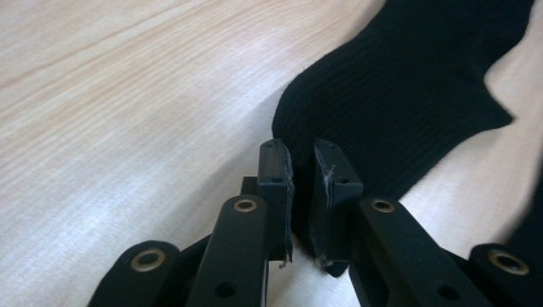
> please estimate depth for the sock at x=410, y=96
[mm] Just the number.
129
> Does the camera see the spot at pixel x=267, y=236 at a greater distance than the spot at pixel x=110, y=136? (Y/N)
N
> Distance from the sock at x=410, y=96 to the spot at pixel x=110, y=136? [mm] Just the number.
136
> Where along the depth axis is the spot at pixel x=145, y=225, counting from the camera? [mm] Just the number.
108
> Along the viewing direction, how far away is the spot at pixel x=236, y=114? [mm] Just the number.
131
